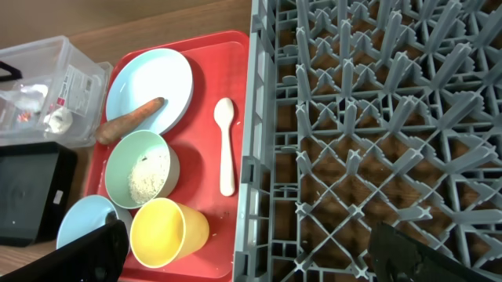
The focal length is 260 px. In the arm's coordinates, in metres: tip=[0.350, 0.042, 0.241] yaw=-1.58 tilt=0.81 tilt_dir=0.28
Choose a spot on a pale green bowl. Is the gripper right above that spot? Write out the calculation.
Pale green bowl: at (143, 141)
Spot straight below the gripper: (305, 230)
Offset right in the image ≈ -0.243 m
Offset up in the image ≈ 0.133 m
Image right, in the arm's axes = (cos(yaw), sin(yaw)) = (cos(-1.58), sin(-1.58)) = (-0.009, -1.000)
Image up, in the arm's axes = (-sin(yaw), cos(yaw)) = (1.000, -0.009)
Move = offset right × image right + offset up × image up = -0.243 × (-0.009, -1.000) + 0.133 × (1.000, -0.009) = (0.135, 0.242) m
Target = tip + move = (0.350, 0.042) + (0.135, 0.242) = (0.485, 0.284) m
Length of the move = √(0.135² + 0.242²) = 0.277 m
Lined up (within 0.02 m)? 0.277 ≥ 0.02, so no
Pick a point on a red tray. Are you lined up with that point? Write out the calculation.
Red tray: at (215, 52)
Spot straight below the gripper: (305, 230)
Offset right in the image ≈ -0.141 m
Offset up in the image ≈ 0.303 m
Image right, in the arm's axes = (cos(yaw), sin(yaw)) = (cos(-1.58), sin(-1.58)) = (-0.009, -1.000)
Image up, in the arm's axes = (-sin(yaw), cos(yaw)) = (1.000, -0.009)
Move = offset right × image right + offset up × image up = -0.141 × (-0.009, -1.000) + 0.303 × (1.000, -0.009) = (0.304, 0.138) m
Target = tip + move = (0.350, 0.042) + (0.304, 0.138) = (0.654, 0.180) m
Length of the move = √(0.304² + 0.138²) = 0.334 m
Lined up (within 0.02 m)? 0.334 ≥ 0.02, so no
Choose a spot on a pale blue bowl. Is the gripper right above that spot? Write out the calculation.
Pale blue bowl: at (84, 218)
Spot straight below the gripper: (305, 230)
Offset right in the image ≈ -0.344 m
Offset up in the image ≈ 0.015 m
Image right, in the arm's axes = (cos(yaw), sin(yaw)) = (cos(-1.58), sin(-1.58)) = (-0.009, -1.000)
Image up, in the arm's axes = (-sin(yaw), cos(yaw)) = (1.000, -0.009)
Move = offset right × image right + offset up × image up = -0.344 × (-0.009, -1.000) + 0.015 × (1.000, -0.009) = (0.018, 0.344) m
Target = tip + move = (0.350, 0.042) + (0.018, 0.344) = (0.368, 0.386) m
Length of the move = √(0.018² + 0.344²) = 0.344 m
Lined up (within 0.02 m)? 0.344 ≥ 0.02, so no
